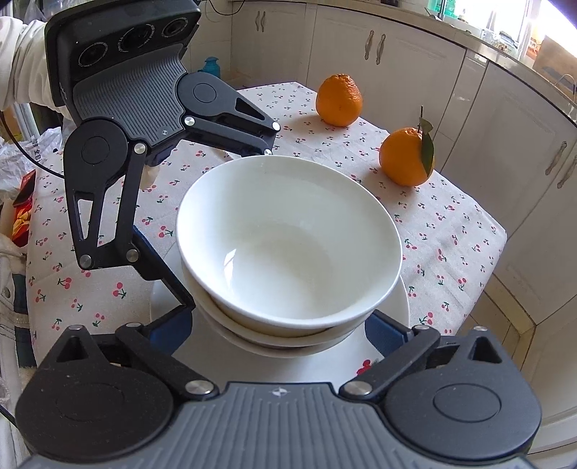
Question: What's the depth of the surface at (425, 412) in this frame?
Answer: 43 millimeters.

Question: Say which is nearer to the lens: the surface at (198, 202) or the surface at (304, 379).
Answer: The surface at (198, 202).

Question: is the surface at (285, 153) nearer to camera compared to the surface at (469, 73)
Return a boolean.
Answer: True

